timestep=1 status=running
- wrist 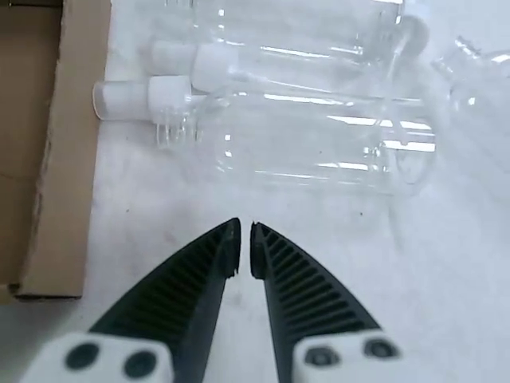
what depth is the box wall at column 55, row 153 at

12.9 cm

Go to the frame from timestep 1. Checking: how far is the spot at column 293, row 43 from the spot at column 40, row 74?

13.4 cm

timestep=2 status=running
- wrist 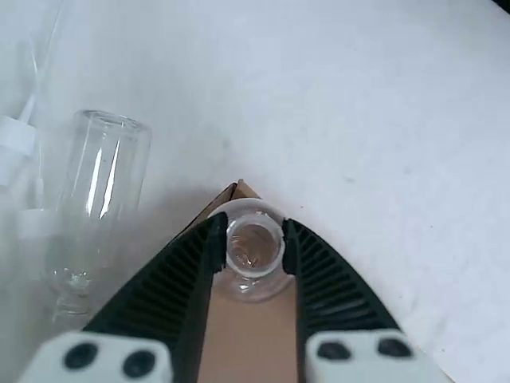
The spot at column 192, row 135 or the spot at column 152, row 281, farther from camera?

The spot at column 192, row 135

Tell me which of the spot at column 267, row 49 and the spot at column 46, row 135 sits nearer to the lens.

The spot at column 46, row 135

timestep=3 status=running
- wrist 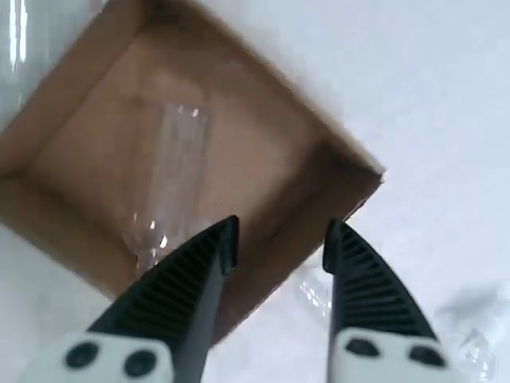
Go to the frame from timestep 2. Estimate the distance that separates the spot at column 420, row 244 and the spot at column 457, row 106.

11.5 cm

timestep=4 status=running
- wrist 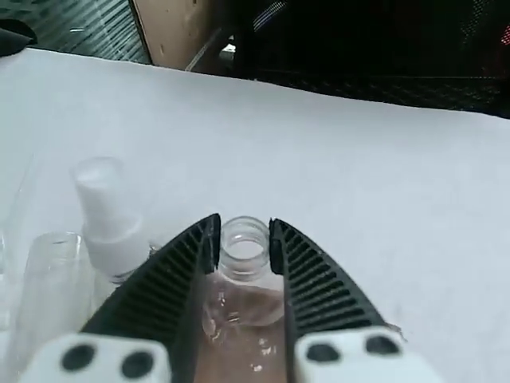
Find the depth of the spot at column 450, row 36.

47.3 cm

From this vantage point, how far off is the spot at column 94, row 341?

7.6 cm

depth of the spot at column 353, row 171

35.6 cm

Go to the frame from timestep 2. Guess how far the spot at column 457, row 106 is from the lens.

27.8 cm

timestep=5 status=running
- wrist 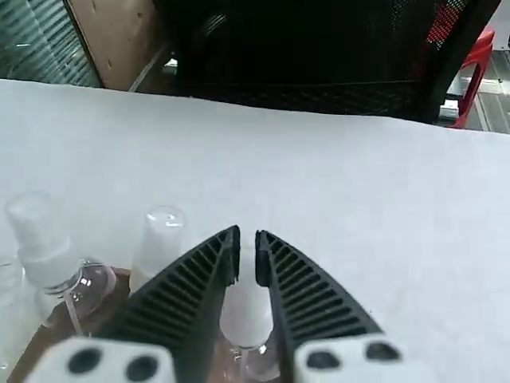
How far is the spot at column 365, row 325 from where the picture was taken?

8.7 cm

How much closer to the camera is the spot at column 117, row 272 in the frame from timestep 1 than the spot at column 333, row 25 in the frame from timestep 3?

9.7 cm

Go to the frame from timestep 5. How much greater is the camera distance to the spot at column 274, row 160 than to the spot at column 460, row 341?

12.2 cm

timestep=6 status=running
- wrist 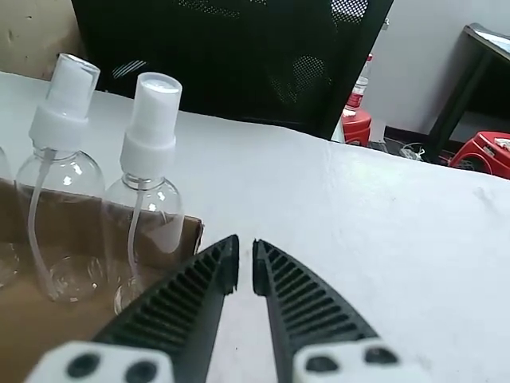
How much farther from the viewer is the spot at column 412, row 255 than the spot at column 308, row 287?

24.8 cm

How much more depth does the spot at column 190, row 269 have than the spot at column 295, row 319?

2.3 cm

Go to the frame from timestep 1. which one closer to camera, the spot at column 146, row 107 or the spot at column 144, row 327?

The spot at column 144, row 327

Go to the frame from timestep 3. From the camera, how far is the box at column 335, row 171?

24.7 cm

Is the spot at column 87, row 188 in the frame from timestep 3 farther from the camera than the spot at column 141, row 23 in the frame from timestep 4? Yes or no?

No

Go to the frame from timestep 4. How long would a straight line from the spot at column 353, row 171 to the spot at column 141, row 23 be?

117.6 cm

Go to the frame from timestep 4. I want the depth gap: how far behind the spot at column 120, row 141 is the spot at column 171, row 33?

102.3 cm

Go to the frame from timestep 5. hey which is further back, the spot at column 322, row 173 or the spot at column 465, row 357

The spot at column 322, row 173

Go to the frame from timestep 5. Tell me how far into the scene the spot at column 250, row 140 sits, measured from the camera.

41.0 cm

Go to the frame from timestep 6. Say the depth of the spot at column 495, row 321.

31.5 cm

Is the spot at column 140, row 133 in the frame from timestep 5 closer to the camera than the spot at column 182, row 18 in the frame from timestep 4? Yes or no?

Yes

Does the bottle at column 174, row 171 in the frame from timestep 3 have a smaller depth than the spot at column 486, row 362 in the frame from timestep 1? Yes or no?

No

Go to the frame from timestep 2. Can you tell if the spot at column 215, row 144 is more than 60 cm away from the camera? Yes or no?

No

